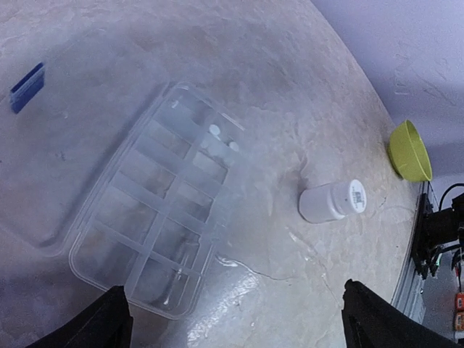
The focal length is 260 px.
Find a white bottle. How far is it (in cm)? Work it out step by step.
Position in the image: (334, 201)
Endpoints: (328, 183), (335, 220)
Size in pixels = √((335 − 328)² + (220 − 183)²) = 38 px
True size ≈ 2.8 cm
Distance from the camera = focal length × true size / size in pixels = 260 × 2.8 / 38 = 19.2 cm
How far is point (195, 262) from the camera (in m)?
0.141
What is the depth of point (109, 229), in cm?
12.0
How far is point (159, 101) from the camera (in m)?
0.163
